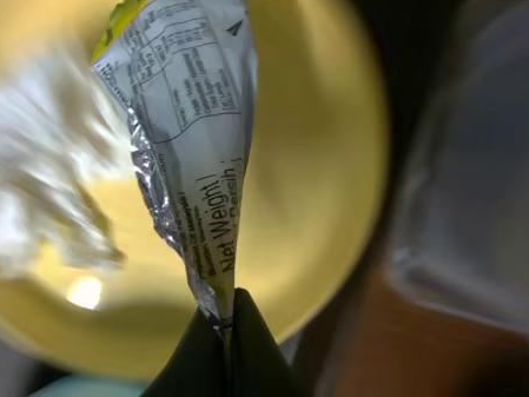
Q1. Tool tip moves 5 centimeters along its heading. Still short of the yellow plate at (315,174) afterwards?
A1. yes

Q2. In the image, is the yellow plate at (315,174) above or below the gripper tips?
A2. above

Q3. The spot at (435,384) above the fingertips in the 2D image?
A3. no

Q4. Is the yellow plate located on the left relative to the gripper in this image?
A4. no

